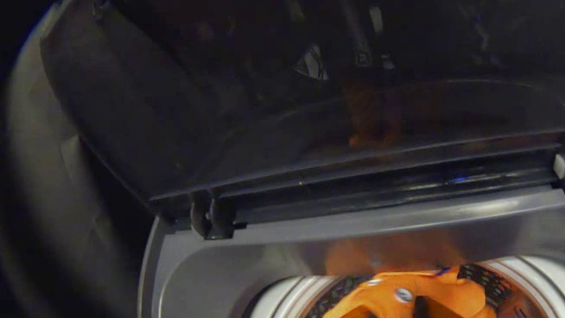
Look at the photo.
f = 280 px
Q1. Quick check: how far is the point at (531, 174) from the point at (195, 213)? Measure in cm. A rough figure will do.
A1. Roughly 19 centimetres.

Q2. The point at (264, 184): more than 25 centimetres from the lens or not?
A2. no

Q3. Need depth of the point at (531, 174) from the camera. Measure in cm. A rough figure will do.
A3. It's 9 centimetres away.

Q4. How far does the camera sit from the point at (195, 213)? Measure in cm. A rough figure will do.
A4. Somewhere near 17 centimetres.

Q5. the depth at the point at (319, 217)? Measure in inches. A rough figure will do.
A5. I'd estimate 6 inches.

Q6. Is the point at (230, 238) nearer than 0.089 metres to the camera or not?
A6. no

